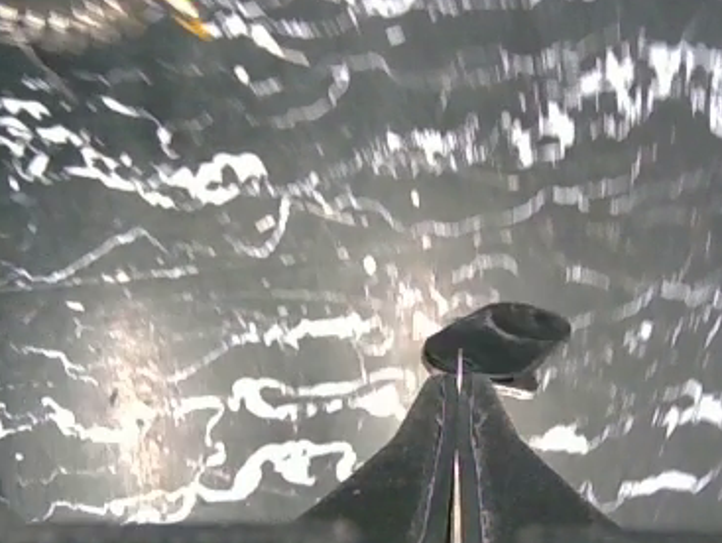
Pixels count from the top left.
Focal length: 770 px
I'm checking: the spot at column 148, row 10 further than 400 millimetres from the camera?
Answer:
Yes
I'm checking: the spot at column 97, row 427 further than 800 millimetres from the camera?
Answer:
No
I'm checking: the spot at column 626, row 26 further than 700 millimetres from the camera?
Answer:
No
